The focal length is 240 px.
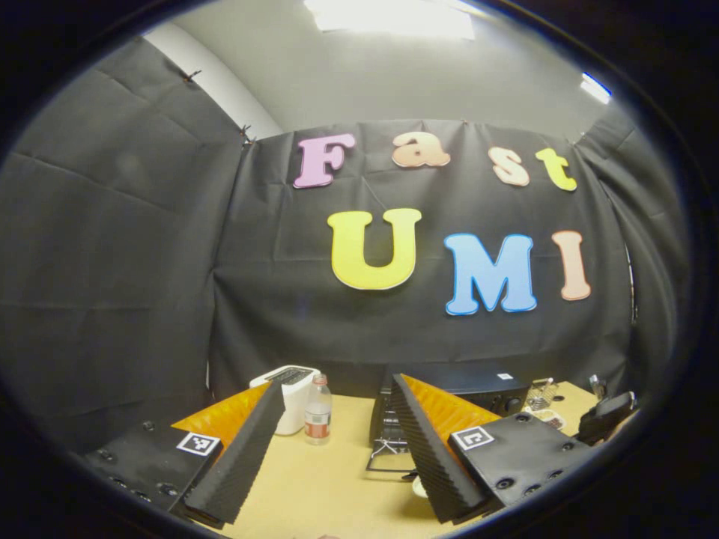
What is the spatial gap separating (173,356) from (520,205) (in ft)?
4.949

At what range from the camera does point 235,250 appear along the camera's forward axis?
2.993 feet

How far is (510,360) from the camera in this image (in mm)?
683

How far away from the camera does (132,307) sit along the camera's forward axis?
0.483 metres

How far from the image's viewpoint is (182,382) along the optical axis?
0.595 metres

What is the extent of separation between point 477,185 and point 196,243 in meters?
1.192

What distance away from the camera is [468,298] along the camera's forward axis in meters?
0.778

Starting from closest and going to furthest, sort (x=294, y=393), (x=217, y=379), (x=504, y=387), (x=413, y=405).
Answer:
(x=413, y=405), (x=504, y=387), (x=294, y=393), (x=217, y=379)

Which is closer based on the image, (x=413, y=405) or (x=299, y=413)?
(x=413, y=405)

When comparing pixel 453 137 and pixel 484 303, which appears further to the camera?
pixel 453 137

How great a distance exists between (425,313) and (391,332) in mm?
138

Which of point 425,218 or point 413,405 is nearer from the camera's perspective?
point 413,405

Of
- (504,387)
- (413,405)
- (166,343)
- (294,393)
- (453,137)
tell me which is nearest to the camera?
(413,405)

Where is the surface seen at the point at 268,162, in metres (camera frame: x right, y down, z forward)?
(-0.470, -0.660, 1.105)

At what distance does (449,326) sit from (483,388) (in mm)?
361

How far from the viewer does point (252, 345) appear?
0.847m

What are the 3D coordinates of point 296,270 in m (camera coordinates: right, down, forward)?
(-0.236, 0.005, 0.885)

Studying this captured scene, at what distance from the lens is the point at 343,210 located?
3.126ft

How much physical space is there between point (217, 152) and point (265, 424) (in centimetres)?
133.1

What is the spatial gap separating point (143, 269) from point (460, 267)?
42.94 inches

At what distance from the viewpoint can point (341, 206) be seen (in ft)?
3.149

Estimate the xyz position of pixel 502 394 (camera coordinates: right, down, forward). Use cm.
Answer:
(32.3, 30.1, 38.4)

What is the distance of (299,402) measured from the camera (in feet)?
1.628
